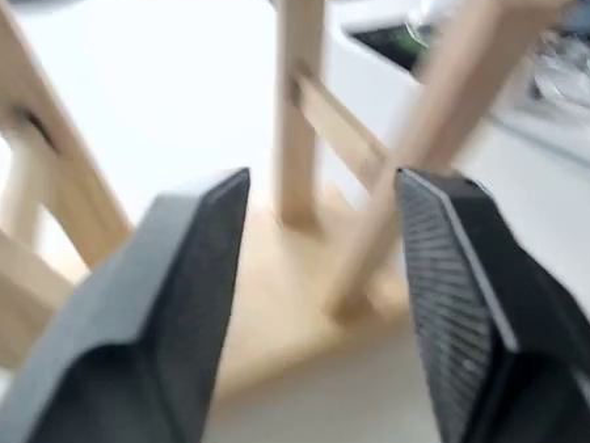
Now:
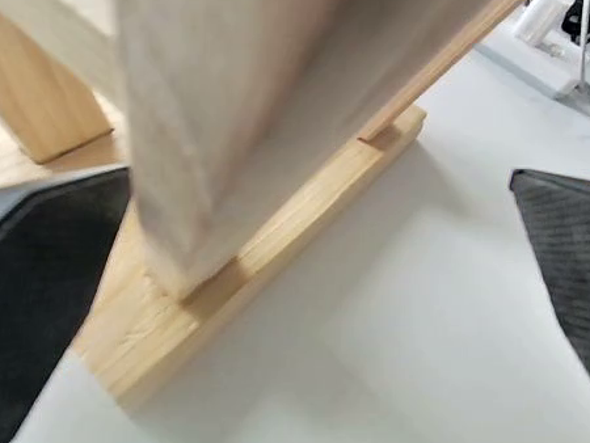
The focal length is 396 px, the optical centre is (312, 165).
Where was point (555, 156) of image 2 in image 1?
out of view
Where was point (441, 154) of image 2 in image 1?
[536, 255]
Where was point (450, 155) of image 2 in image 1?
[545, 255]
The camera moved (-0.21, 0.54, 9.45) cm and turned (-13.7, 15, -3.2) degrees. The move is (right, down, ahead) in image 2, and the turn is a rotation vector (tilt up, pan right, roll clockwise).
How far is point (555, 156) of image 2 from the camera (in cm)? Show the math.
Match in image 1: out of view, so can't triangulate
Estimated depth ≈ 33.2 cm
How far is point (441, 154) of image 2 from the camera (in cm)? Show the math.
Match in image 1: (536, 255)
Lens distortion: small
Corrected for the turn = (536, 255) rotated by (13.7, -15, 3.2) degrees = (408, 162)
Disparity in x = 408 − 441 = -33 px
Pixels from centre = 408 − 312 = 96 px
Depth = (focal length × move right − pixels from centre × move ahead) ÷ disparity = (396 × (-0.21) − 96 × 9.45) ÷ (-33) = (-83.16 − 907.2) ÷ (-33) = -990.36 ÷ (-33) = 30.0 cm
